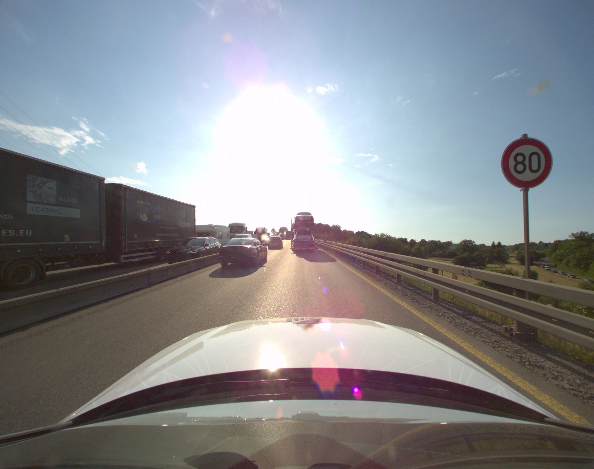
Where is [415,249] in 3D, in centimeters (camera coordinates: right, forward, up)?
(3565, 6942, -501)

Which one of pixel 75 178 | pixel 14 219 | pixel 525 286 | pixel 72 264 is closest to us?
pixel 14 219

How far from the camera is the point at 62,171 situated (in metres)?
7.78

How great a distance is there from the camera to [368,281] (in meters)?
7.26

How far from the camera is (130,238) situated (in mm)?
10949

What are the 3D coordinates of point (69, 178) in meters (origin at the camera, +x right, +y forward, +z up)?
(-8.35, 8.02, 1.95)

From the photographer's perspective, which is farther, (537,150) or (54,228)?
(54,228)

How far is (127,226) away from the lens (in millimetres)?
10719

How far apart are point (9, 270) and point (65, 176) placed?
3348 millimetres

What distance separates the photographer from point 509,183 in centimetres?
334

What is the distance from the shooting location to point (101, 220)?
9.26m

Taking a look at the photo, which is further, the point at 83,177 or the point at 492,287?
the point at 492,287

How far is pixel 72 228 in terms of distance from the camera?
811 cm

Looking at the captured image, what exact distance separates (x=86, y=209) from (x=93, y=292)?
5.59 metres

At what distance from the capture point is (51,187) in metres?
7.43

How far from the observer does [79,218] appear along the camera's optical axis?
8329 mm

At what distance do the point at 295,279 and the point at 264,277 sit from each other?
3.82 ft

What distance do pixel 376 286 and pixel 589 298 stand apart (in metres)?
57.0

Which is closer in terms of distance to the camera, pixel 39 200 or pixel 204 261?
pixel 39 200

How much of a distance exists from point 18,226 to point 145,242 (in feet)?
18.2

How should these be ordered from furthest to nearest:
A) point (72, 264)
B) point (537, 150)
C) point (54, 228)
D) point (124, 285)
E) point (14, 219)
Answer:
point (72, 264) > point (54, 228) > point (14, 219) > point (124, 285) > point (537, 150)

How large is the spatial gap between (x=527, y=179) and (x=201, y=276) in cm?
924

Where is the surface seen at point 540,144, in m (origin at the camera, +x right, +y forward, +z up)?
(3.60, 3.34, 1.31)
